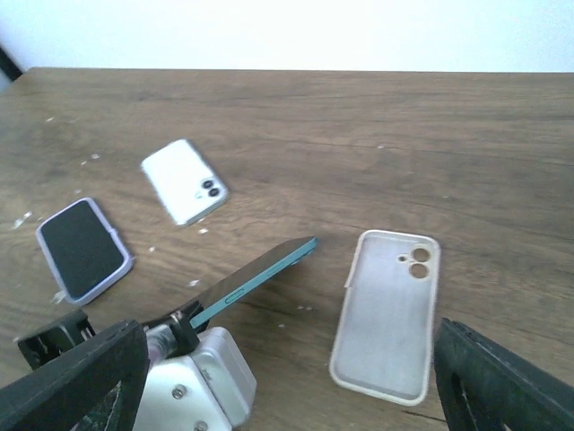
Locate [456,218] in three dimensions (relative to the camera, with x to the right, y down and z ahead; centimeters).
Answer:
(17.6, 0.3, 35.7)

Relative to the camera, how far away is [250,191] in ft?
1.422

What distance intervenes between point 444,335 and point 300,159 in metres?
0.376

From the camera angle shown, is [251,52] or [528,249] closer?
[528,249]

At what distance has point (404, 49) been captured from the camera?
1.633ft

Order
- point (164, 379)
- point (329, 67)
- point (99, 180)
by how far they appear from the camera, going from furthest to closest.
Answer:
point (329, 67), point (99, 180), point (164, 379)

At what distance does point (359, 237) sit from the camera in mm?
366

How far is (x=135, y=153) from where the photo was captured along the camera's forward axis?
1.722 ft

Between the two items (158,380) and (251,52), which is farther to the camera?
(251,52)

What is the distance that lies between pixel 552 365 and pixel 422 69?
413 mm

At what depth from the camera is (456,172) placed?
39.2cm

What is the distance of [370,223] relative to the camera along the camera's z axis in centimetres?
37.3

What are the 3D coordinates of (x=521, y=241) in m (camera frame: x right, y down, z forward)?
(0.224, 0.025, 0.329)

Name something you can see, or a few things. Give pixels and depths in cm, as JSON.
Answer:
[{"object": "empty pale case", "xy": [386, 314], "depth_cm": 31.0}]

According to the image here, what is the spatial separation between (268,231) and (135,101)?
0.397 meters

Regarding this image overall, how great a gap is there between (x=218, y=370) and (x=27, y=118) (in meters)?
0.720

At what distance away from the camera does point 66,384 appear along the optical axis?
62mm

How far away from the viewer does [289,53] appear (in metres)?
0.560
